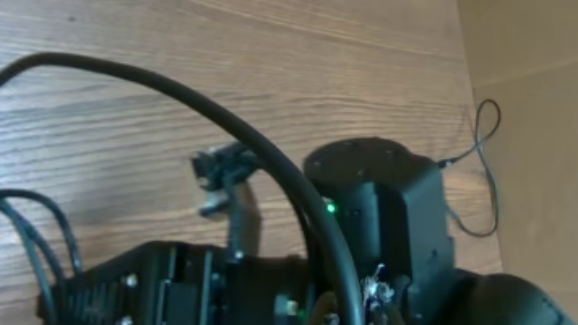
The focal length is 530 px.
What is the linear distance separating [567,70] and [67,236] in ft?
2.519

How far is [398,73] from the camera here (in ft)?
2.634

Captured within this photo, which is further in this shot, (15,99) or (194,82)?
(194,82)

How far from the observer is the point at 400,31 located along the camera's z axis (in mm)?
825

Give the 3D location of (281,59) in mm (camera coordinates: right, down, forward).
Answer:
(-7, -126, 644)

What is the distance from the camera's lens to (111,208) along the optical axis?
0.485 metres

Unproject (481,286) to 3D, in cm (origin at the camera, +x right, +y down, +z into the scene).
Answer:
(10.2, 6.6, 27.2)

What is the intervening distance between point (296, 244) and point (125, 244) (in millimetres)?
198

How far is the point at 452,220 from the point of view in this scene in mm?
839

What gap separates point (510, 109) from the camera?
0.902 m

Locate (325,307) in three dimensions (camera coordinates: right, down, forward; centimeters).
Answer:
(0.6, 2.3, 8.6)

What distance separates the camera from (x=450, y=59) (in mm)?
916

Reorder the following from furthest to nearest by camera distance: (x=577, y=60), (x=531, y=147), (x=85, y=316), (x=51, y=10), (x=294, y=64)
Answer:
(x=531, y=147) → (x=577, y=60) → (x=294, y=64) → (x=51, y=10) → (x=85, y=316)

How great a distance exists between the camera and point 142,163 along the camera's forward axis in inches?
20.00

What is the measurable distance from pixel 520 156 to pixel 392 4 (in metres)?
0.355

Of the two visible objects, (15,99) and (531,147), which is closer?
(15,99)

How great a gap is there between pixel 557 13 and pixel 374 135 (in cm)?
40.5

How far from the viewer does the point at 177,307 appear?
11.26 inches

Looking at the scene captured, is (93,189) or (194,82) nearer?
(93,189)

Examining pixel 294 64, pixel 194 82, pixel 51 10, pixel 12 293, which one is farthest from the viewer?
pixel 294 64

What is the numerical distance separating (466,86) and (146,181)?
65.0cm

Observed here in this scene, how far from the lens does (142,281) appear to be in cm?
28.9

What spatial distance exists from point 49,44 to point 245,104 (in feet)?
0.666
